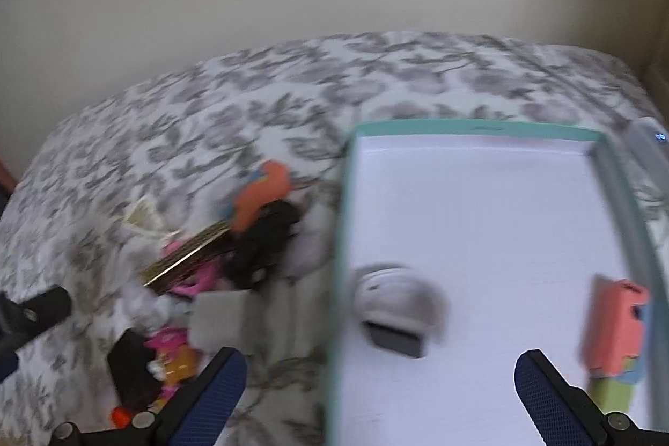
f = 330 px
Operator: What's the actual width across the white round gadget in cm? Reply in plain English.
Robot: Width-wise, the white round gadget comes in at 5.7 cm.
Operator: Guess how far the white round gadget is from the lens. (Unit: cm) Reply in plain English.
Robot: The z-distance from the camera to the white round gadget is 21.3 cm.
